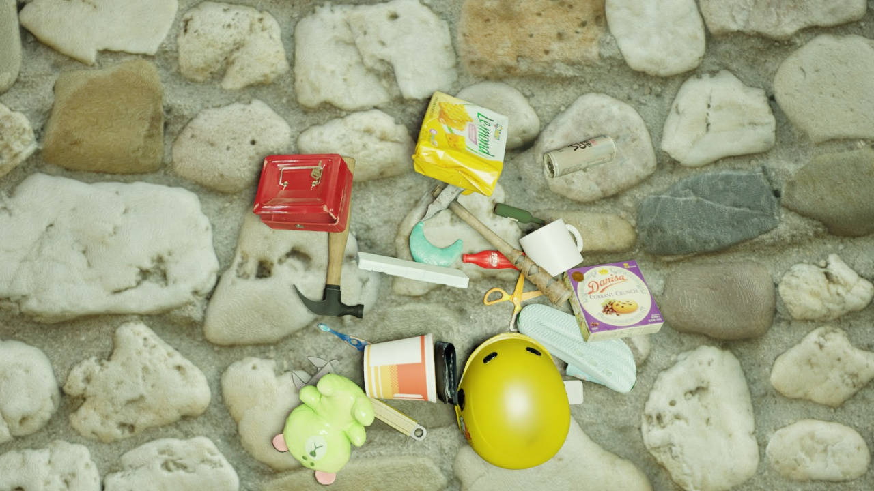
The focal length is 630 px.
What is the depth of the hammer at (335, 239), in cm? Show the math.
Edge pixels: (345, 158), (355, 317)
Physical span parallel to the image plane ≈ 30.2 cm
Apparent span = sqrt((355 - 345)^2 + (317 - 158)^2) = 159 px
Distance = focal length * physical span / apparent span = 630 * 30.2 / 159 = 119.7 cm
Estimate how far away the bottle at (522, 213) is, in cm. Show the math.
Edge pixels: (494, 207), (546, 223)
Physical span parallel to the image plane ≈ 10.6 cm
Apparent span = sqrt((546 - 494)^2 + (223 - 207)^2) = 54 px
Distance = focal length * physical span / apparent span = 630 * 10.6 / 54 = 123.7 cm
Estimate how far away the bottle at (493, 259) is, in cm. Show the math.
Edge pixels: (461, 257), (519, 269)
Physical span parallel to the image plane ≈ 11.3 cm
Apparent span = sqrt((519 - 461)^2 + (269 - 257)^2) = 59 px
Distance = focal length * physical span / apparent span = 630 * 11.3 / 59 = 120.7 cm
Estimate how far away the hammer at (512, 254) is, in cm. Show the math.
Edge pixels: (434, 188), (566, 301)
Physical span parallel to the image plane ≈ 32.2 cm
Apparent span = sqrt((566 - 434)^2 + (301 - 188)^2) = 174 px
Distance = focal length * physical span / apparent span = 630 * 32.2 / 174 = 116.6 cm
